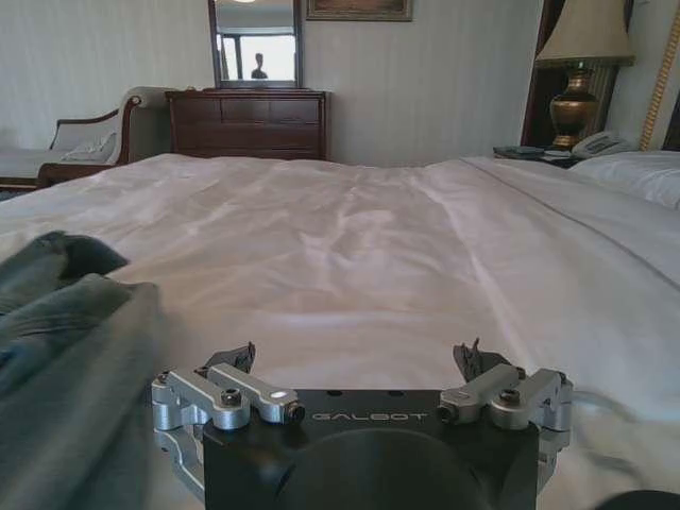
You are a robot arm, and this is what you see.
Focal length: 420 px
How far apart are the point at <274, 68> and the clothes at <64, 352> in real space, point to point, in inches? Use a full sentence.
From the point at <274, 68> to the clothes at <64, 352> it is 132.7in.
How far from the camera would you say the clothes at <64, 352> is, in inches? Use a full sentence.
Measured from the camera, the clothes at <64, 352> is 13.3in away.
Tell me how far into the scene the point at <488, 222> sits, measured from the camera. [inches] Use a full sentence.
The point at <488, 222> has a depth from the camera of 28.9in.
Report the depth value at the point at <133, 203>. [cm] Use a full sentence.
The point at <133, 203> lies at roughly 96.9cm from the camera.
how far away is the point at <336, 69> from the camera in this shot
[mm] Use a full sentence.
The distance between the lens and the point at <336, 69> is 3297mm.
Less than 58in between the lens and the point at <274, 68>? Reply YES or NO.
NO
